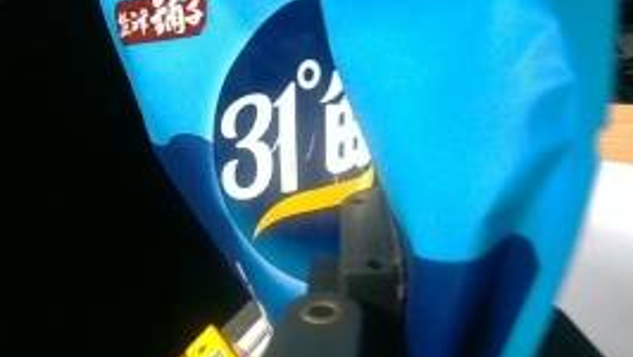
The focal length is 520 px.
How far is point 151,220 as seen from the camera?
107.3 centimetres

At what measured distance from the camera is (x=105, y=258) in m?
1.04

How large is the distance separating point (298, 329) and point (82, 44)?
0.97 m

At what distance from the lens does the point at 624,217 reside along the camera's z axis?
11.57 inches

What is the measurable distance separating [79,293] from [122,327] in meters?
0.12

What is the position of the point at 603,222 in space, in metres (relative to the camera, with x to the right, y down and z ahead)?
(0.172, 0.026, 0.300)

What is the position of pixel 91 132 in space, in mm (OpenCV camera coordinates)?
(-408, -83, 965)

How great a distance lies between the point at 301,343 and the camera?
67 mm

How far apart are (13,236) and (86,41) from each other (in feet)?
1.22

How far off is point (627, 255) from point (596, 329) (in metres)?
0.05

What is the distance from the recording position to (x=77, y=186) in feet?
3.21

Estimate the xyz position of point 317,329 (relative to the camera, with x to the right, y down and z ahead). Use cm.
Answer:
(0.0, 2.1, 6.9)

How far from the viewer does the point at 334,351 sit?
0.213 ft

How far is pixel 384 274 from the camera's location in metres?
0.08

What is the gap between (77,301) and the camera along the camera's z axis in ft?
3.39

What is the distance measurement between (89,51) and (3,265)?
1.356ft

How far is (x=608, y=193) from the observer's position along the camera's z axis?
1.031 feet

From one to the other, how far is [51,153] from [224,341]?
2.739 feet
